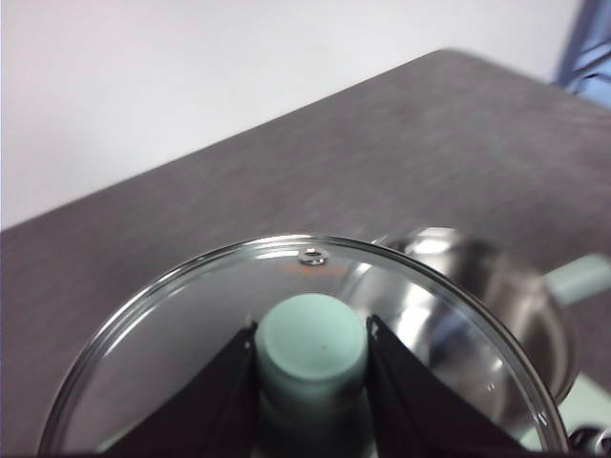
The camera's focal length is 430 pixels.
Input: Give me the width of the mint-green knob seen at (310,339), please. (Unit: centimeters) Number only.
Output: 2.6
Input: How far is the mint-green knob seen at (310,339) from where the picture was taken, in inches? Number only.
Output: 4.2
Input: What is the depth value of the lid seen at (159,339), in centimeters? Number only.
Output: 15.9
